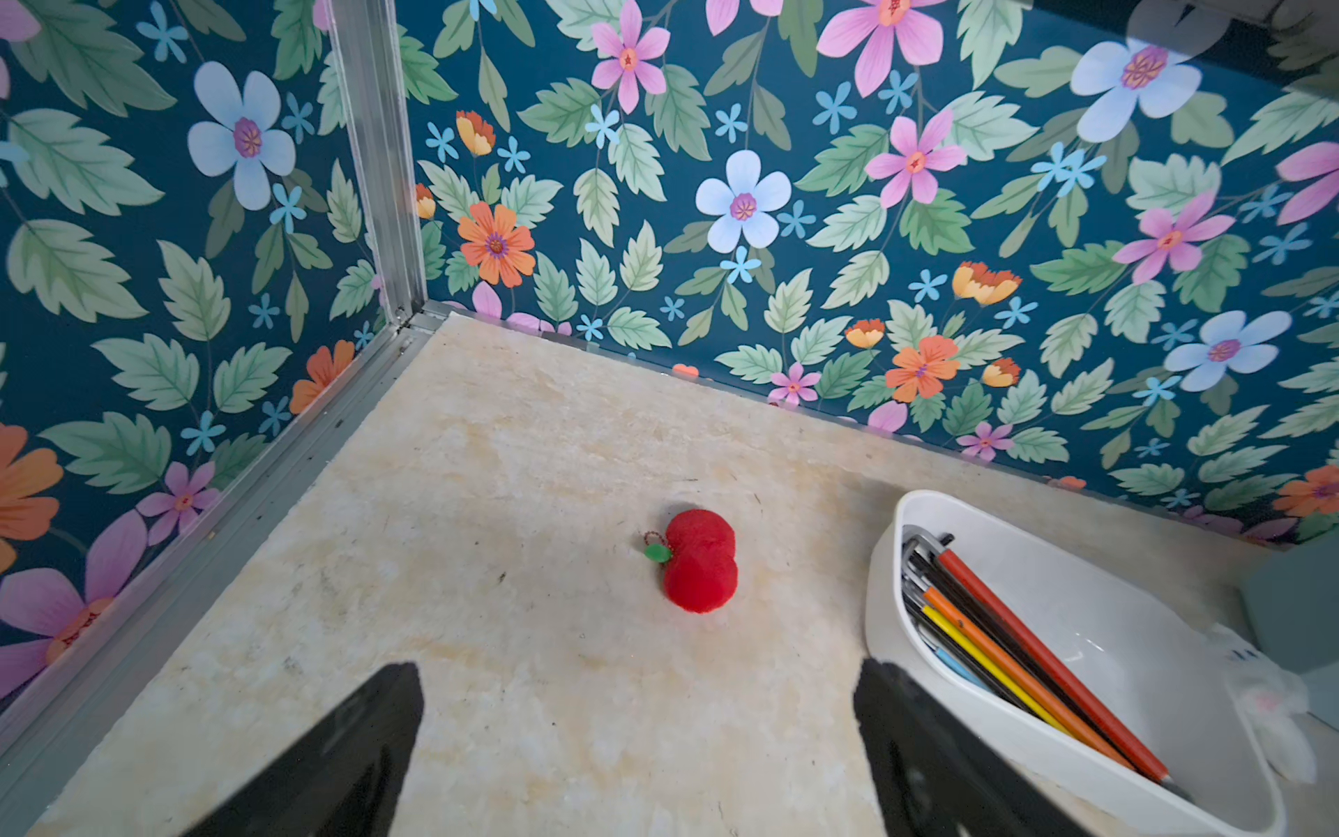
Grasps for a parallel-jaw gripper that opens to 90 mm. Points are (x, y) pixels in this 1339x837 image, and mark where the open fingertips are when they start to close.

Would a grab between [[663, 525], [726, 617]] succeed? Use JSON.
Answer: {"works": true}

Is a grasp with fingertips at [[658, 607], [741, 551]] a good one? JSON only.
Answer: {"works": true}

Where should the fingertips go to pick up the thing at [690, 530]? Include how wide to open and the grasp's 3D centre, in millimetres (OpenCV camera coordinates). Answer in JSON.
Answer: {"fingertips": [[644, 535], [743, 598]], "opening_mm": 90, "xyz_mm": [35, 108, 374]}

